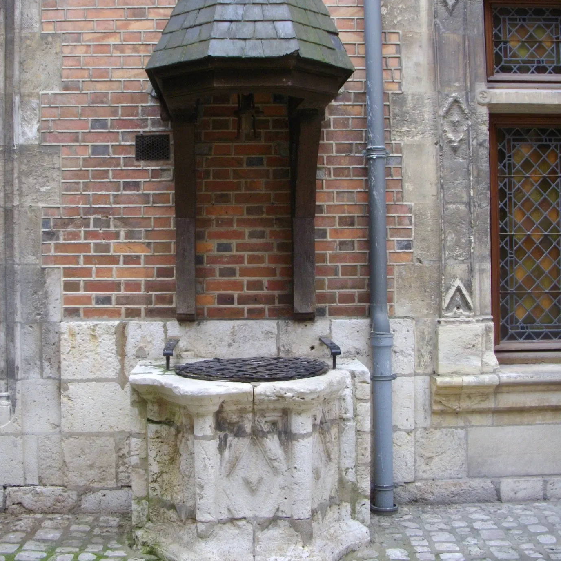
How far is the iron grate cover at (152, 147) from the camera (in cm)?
541.2
